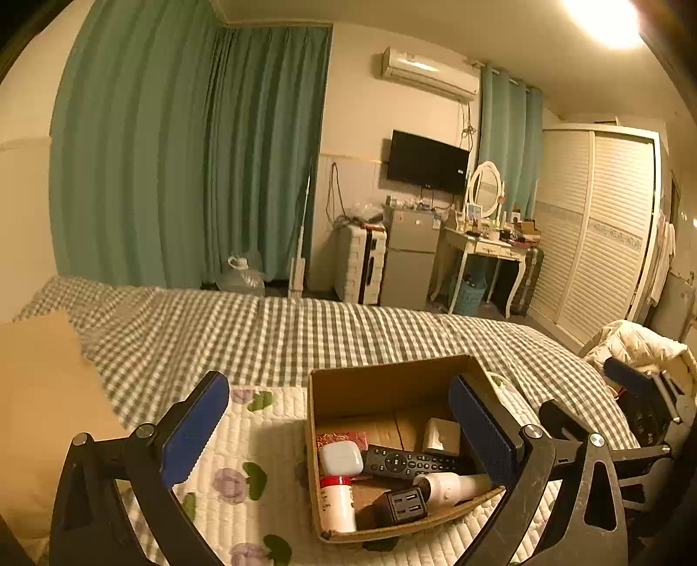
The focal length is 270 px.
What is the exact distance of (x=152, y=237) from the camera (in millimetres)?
1174

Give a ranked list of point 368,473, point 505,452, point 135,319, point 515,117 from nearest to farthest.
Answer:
point 505,452 → point 368,473 → point 135,319 → point 515,117

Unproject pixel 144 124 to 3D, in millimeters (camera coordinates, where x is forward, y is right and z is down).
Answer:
(839, -942, -851)

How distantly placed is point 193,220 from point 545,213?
10.545ft

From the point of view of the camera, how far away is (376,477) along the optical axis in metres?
0.28

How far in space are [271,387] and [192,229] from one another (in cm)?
181.5

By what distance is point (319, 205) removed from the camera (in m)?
2.09

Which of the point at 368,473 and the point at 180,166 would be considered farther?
the point at 180,166

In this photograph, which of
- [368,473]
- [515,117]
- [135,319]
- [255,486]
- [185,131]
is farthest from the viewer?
[515,117]

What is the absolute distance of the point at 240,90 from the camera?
1.60 m

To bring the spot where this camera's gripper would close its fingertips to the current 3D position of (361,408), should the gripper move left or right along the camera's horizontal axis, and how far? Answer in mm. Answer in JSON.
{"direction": "right", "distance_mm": 32}

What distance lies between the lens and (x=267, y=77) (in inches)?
62.62

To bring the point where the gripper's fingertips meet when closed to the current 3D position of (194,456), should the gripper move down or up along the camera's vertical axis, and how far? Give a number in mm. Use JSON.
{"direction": "down", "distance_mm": 21}

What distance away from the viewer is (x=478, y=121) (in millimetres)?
1863

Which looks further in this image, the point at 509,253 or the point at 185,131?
the point at 509,253

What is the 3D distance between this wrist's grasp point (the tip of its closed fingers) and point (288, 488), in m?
0.23

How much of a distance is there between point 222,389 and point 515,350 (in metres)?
0.62

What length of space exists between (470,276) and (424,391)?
2181 millimetres

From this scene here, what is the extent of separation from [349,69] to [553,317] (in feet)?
9.36

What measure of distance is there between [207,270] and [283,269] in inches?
26.62

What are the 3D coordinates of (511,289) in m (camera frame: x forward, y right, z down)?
(2.140, 1.628, -0.087)

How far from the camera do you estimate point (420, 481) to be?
0.23m

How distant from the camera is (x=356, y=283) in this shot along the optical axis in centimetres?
194.5

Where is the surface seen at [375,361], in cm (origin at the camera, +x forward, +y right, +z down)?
(45.3, 6.4, 10.9)

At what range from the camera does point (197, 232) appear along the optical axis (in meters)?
1.89

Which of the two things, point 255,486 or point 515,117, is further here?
point 515,117

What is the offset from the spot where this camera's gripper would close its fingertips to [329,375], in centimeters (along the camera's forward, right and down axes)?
(17.1, -0.9, 5.3)
